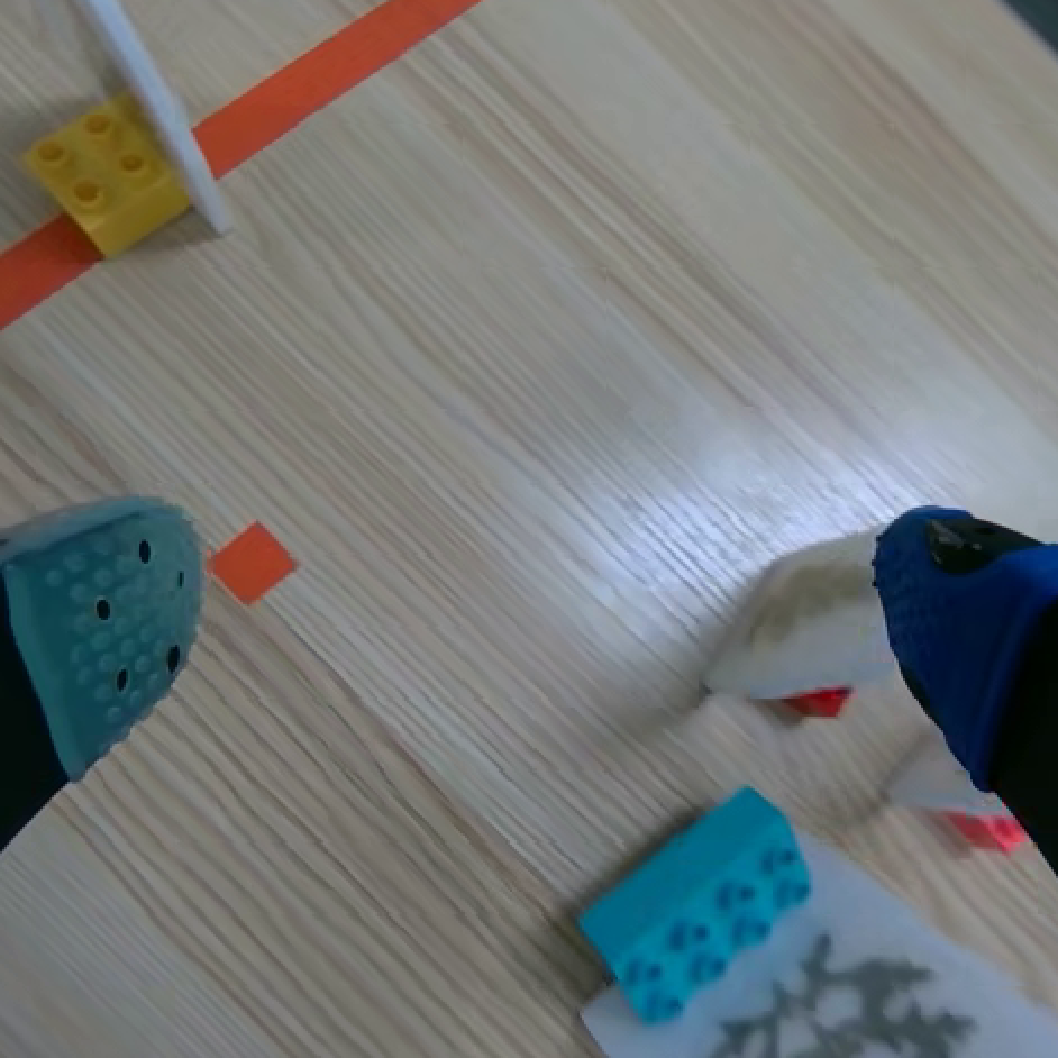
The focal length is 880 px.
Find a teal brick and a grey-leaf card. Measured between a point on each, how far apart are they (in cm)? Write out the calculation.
Teal brick: pixel (699, 899), depth ≈ 24.3 cm
Grey-leaf card: pixel (845, 1014), depth ≈ 23.2 cm
Gap across the image ≈ 4.6 cm
Depth gap = 24.3 - 23.2 = 1.1 cm
Straight-line distance = √(gap across the image² + depth gap²) = √(4.6² + 1.1²) = 4.7 cm
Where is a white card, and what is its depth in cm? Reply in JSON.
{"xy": [803, 630], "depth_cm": 25.0}
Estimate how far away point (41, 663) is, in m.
0.09
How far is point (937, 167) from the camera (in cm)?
36.4
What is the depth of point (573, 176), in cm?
32.6
